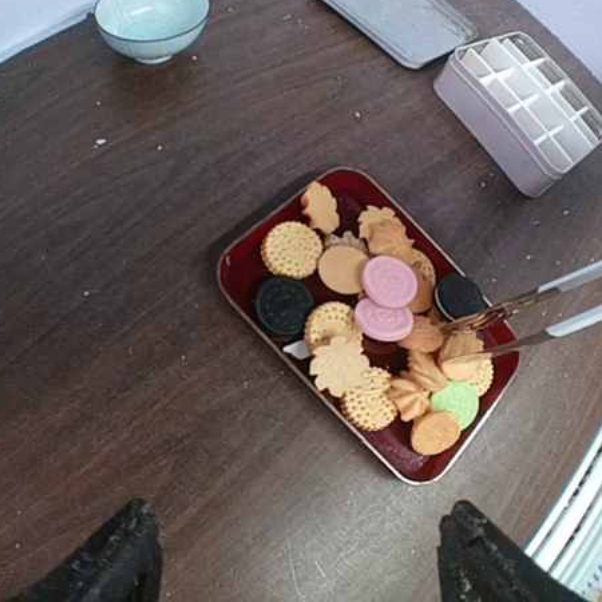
Question: how far is the dark red tray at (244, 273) away from the gripper tips
Answer in inches. Tell me briefly.
Answer: 10.5 inches in a straight line.

